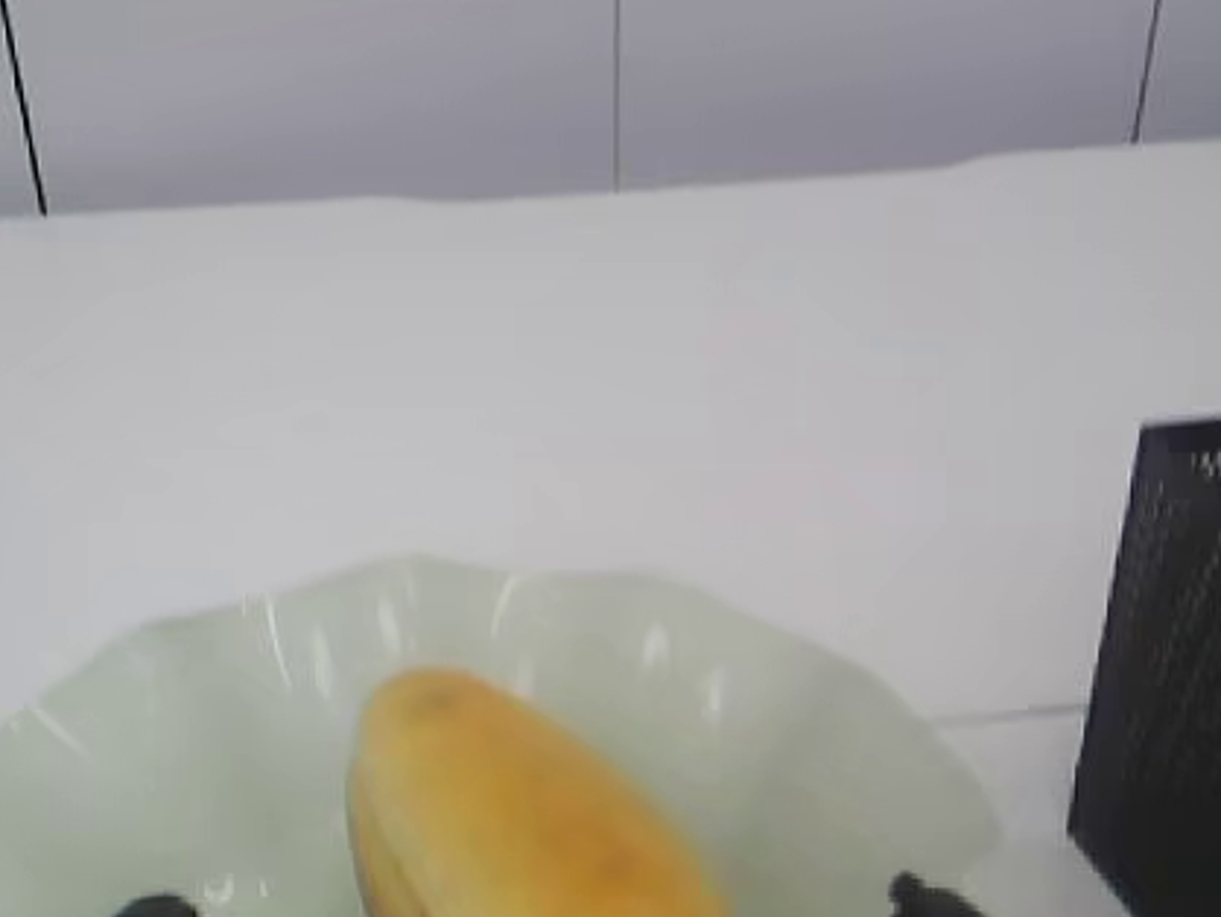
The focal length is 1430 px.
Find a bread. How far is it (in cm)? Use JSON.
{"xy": [518, 868], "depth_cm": 26.9}
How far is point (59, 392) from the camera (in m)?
0.654
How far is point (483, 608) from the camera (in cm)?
37.7
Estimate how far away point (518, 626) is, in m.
0.375
